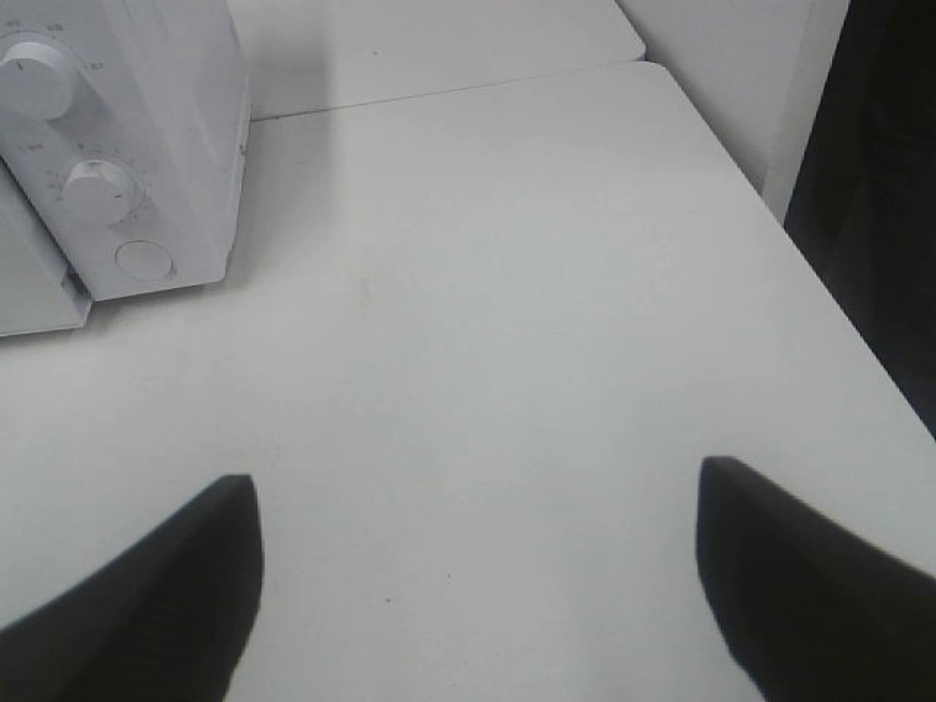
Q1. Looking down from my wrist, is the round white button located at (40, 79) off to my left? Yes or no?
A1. yes

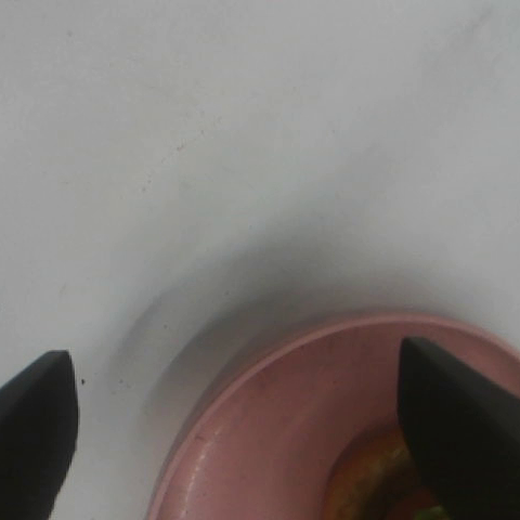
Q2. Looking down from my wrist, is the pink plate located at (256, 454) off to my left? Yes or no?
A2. no

